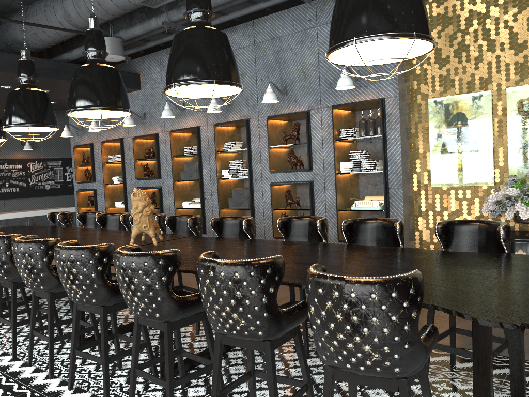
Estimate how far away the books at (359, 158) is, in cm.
607.5
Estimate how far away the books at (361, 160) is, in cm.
611.5
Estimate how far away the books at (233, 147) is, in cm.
753.0
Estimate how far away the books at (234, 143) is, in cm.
753.6
